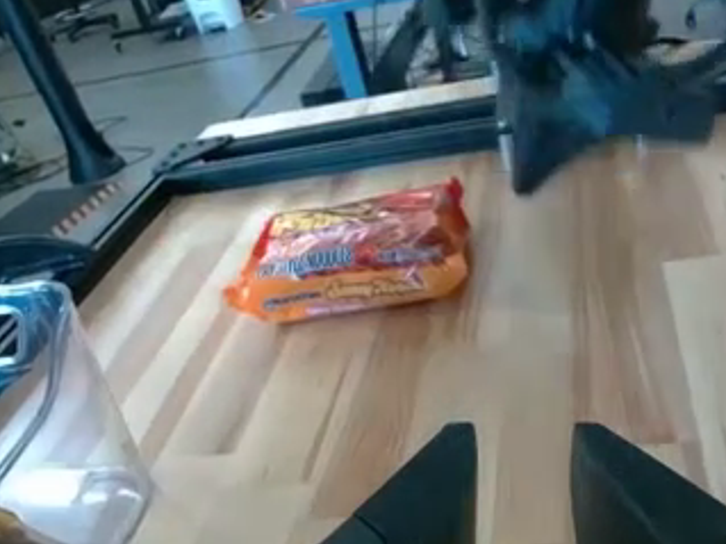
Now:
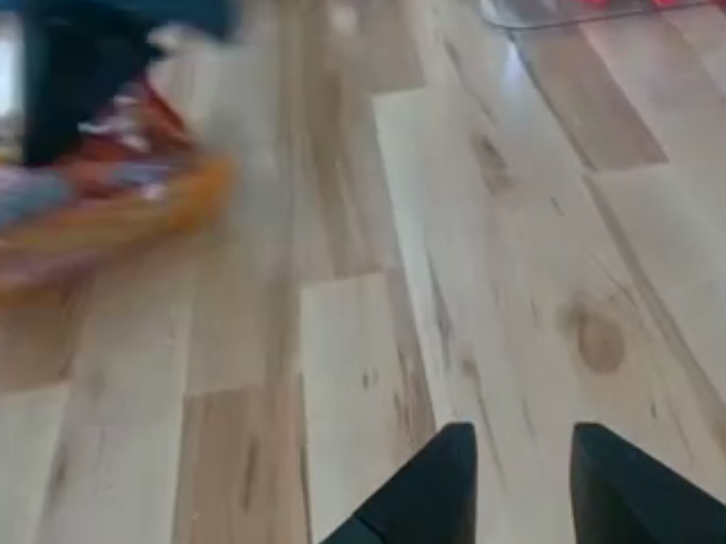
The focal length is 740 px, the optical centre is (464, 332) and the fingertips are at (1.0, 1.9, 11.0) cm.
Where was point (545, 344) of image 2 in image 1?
out of view
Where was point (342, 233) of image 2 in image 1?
[637, 399]
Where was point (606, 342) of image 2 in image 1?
out of view
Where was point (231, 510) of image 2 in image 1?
out of view
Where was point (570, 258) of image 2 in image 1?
out of view
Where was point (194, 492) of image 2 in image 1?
out of view
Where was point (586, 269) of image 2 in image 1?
out of view
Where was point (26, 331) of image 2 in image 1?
[356, 462]
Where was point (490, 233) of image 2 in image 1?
out of view
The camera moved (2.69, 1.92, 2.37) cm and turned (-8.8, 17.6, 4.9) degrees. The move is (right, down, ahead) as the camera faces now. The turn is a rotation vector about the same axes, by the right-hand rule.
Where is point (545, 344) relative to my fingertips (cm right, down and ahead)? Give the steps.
In image 1: out of view, so can't triangulate
Depth ≈ 27.5 cm
Right of the camera = (x − centre x) × depth ÷ focal length = (545 − 464) × 27.5 ÷ 740 = 3.0 cm
Down from the camera = (y − centre y) × depth ÷ focal length = (344 − 332) × 27.5 ÷ 740 = 0.4 cm
Offset = (right, down, depth) − fingertips = (3.0, 0.4, 27.5) − (1.0, 1.9, 11.0) = (2.0, -1.5, 16.5) cm
Between the fingers? no
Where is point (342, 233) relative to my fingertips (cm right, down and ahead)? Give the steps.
In image 1: (637, 399)
Lens distortion: small
Corrected for the turn = (637, 399) rotated by (8.8, -17.6, -4.9) degrees = (406, 279)
Shift in x = 406 − 342 = 64 px
Pixels from centre = 406 − 464 = -58 px
Depth = (focal length × move right − pixels from centre × move ahead) ÷ shift = (740 × 2.69 − (-58) × 2.37) ÷ 64 = (1990.6 − (-137.46)) ÷ 64 = 2128.06 ÷ 64 = 33.3 cm
Right of the camera = (x − centre x) × depth ÷ focal length = (342 − 464) × 33.3 ÷ 740 = -5.5 cm
Down from the camera = (y − centre y) × depth ÷ focal length = (233 − 332) × 33.3 ÷ 740 = -4.5 cm
Offset = (right, down, depth) − fingertips = (-5.5, -4.5, 33.3) − (1.0, 1.9, 11.0) = (-6.5, -6.4, 22.3) cm
Between the fingers? no
